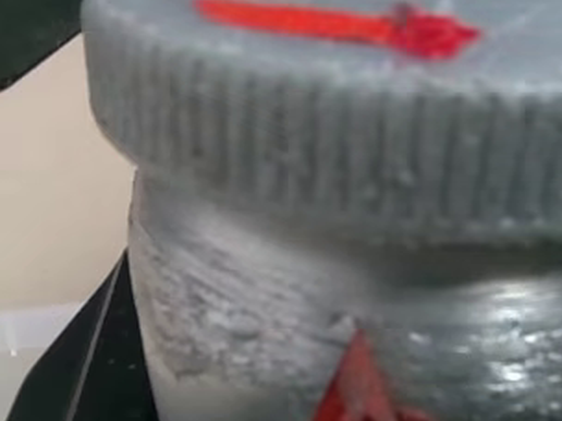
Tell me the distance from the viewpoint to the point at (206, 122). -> 2.1 in
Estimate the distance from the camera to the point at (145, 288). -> 2.4 in
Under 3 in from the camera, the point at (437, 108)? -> yes
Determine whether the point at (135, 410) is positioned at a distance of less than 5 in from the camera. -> yes
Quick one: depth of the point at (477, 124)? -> 2.0 in
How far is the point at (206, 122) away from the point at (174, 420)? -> 1.0 in
